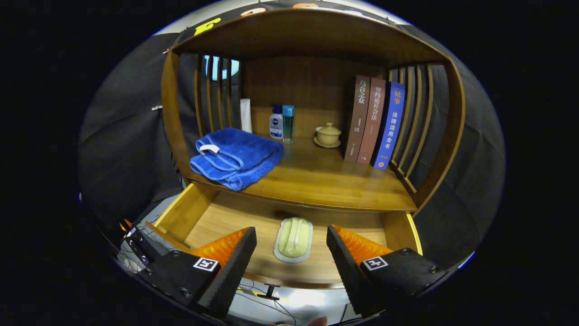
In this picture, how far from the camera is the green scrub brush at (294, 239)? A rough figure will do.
11 inches

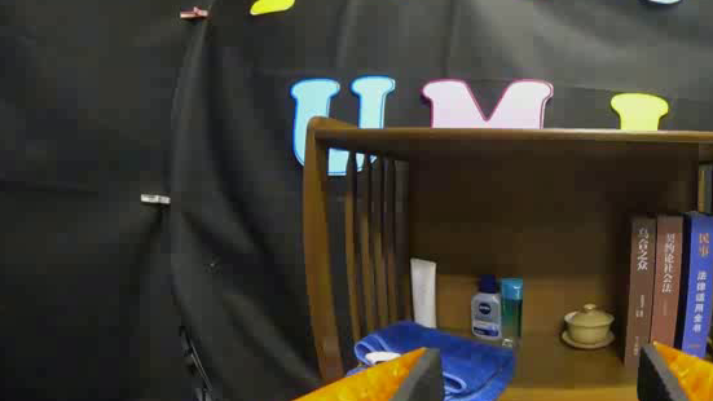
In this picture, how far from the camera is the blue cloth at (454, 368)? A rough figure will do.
19 inches

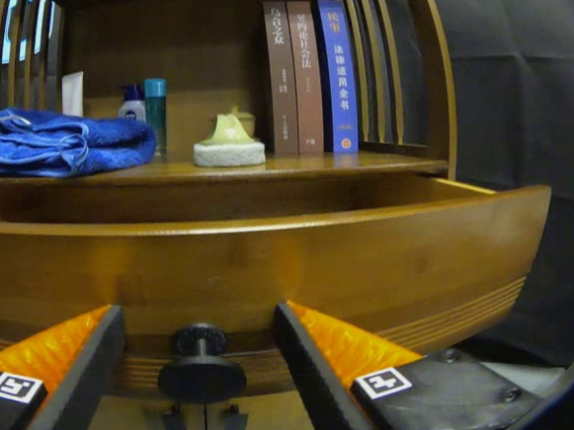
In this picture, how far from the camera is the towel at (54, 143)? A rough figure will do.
9 inches

